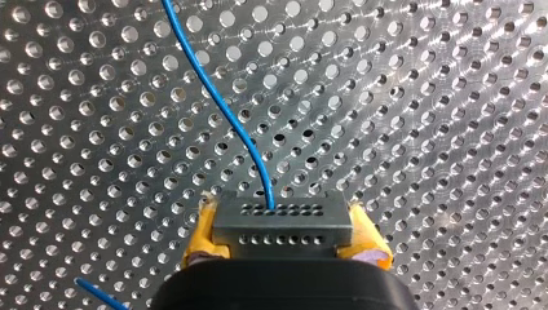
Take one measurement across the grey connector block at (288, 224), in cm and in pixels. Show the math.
Actual size ~ 4.0 cm
Edge pixels: (213, 224), (350, 224)
Apparent size = 350 - 213 = 137 px
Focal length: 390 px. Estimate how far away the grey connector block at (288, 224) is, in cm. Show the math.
Distance = focal length * actual size / apparent size = 390 * 4.0 / 137 = 11.4 cm
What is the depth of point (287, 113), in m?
0.258
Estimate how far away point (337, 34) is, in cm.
24.1
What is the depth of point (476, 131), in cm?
26.6
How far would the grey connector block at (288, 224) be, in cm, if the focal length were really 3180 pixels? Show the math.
Distance = focal length * actual size / apparent size = 3180 * 4.0 / 137 = 92.8 cm
